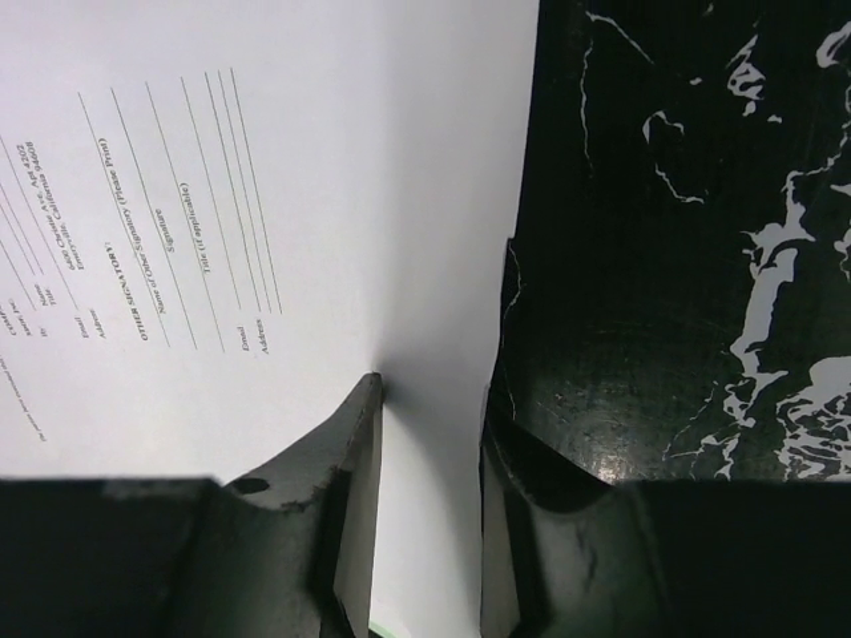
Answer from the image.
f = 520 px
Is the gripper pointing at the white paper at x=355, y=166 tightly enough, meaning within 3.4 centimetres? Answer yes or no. no
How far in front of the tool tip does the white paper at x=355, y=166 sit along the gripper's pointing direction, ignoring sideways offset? 0.04 metres from the fingertips.
